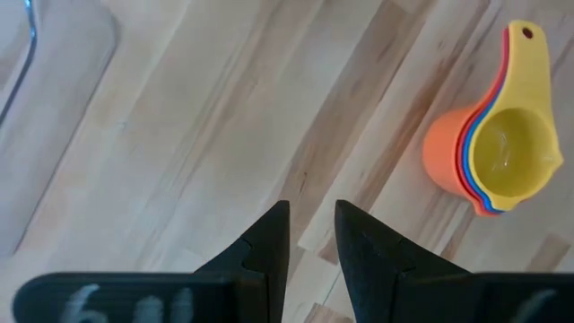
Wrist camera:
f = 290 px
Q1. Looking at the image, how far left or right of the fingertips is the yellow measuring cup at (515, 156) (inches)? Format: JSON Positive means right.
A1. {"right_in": 7}

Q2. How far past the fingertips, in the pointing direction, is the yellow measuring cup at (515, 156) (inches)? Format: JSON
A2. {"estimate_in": 5}

